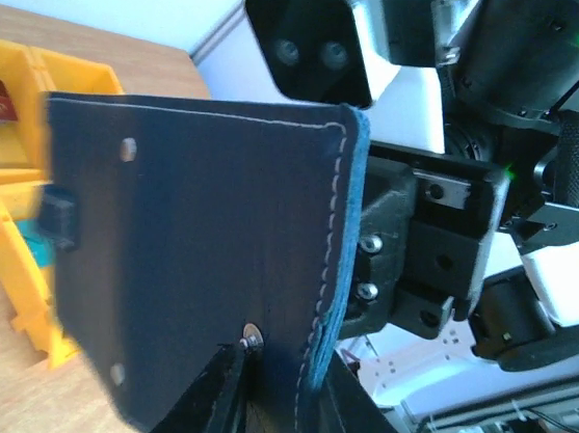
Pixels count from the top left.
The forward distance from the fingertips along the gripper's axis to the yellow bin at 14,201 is 12.0 inches.
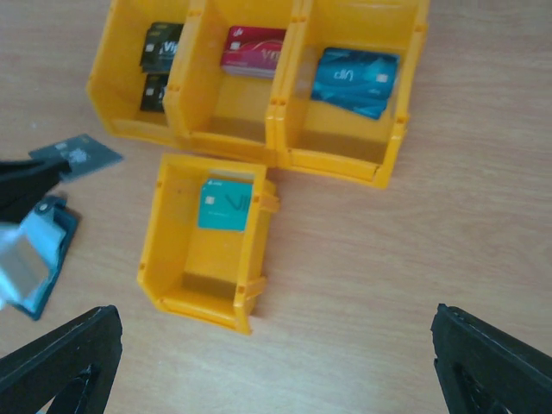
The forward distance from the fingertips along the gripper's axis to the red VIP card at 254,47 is 15.0 inches.
